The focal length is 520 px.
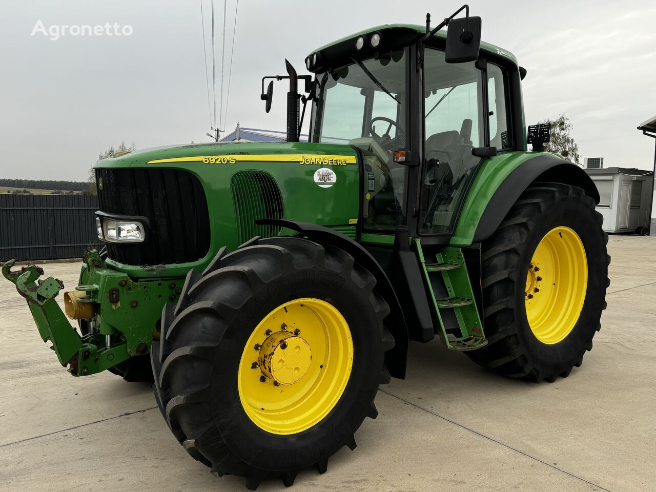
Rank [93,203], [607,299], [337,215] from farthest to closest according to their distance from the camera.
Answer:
[93,203] > [607,299] > [337,215]

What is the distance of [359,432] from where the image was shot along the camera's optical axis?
3189mm

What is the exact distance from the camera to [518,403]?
364cm

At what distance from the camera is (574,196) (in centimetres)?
414

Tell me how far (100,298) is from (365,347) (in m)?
1.51

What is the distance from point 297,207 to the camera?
336cm

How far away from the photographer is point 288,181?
3.32 metres

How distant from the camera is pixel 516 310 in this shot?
367 centimetres

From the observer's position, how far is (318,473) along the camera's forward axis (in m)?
2.74

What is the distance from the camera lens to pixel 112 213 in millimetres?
3150

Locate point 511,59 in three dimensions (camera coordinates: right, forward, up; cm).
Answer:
(152, 427, 154)

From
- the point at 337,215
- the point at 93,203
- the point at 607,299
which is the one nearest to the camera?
the point at 337,215

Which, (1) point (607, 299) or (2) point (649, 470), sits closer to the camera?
(2) point (649, 470)

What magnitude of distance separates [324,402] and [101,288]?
1.40 metres

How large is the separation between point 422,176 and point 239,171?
4.17 feet

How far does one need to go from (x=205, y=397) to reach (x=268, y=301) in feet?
1.72

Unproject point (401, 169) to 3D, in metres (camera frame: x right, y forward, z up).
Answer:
(0.51, 3.62, 0.53)

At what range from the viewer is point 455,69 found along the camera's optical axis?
3.87m

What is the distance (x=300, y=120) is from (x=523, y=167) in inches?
73.6

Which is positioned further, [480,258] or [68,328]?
[480,258]

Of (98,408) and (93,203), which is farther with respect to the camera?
(93,203)

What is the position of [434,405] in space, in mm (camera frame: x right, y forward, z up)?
(749, 3631, -1115)

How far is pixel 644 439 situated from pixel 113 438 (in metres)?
3.20
